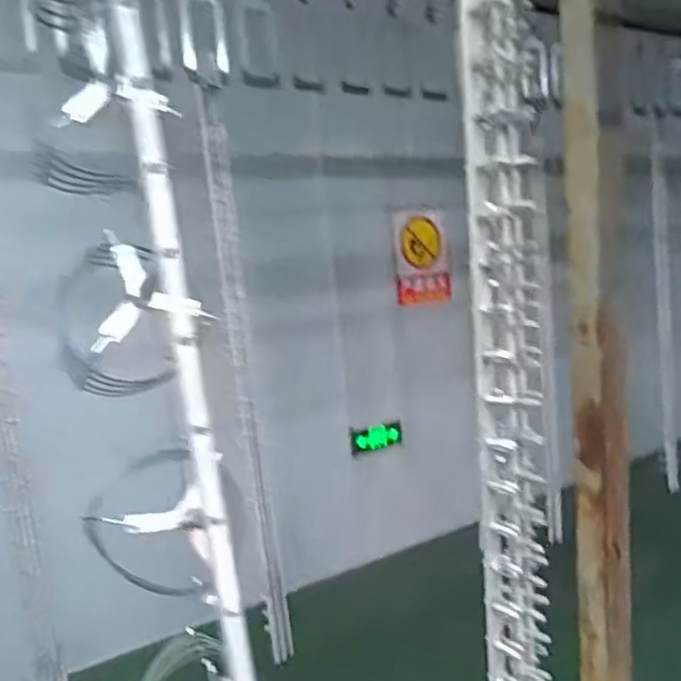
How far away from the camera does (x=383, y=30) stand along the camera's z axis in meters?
2.084

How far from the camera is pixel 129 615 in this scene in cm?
214.1

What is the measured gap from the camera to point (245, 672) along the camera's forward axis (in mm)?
382

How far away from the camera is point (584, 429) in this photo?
183.1 centimetres

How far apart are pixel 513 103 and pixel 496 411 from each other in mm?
360

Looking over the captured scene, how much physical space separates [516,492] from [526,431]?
0.080 m

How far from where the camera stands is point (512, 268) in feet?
2.852

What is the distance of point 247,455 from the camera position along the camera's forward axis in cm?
177.7

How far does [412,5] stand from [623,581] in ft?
5.499

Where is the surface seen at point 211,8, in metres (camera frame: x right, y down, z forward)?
(-0.313, -0.765, 1.748)

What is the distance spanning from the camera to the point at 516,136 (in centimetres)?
85.8

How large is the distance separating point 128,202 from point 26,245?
10.64 inches

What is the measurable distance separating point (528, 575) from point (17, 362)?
123.9 cm

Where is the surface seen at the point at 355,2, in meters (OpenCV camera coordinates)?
(0.032, -0.875, 1.987)

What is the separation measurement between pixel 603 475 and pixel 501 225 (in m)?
1.174

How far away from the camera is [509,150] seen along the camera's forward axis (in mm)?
856

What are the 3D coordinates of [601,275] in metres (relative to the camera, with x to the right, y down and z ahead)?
(0.654, -0.140, 1.830)

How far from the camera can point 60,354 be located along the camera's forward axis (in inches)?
67.04
